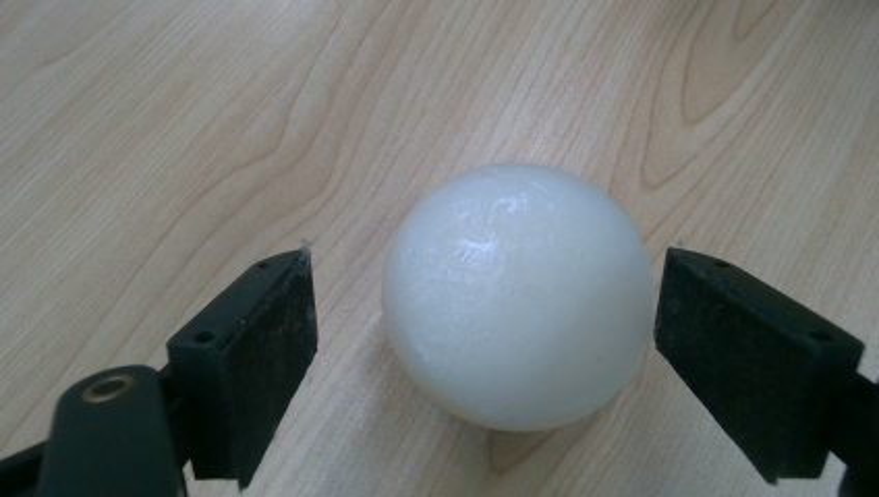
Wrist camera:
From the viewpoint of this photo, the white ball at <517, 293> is 10.0 centimeters away.
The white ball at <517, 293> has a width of 6.1 centimeters.
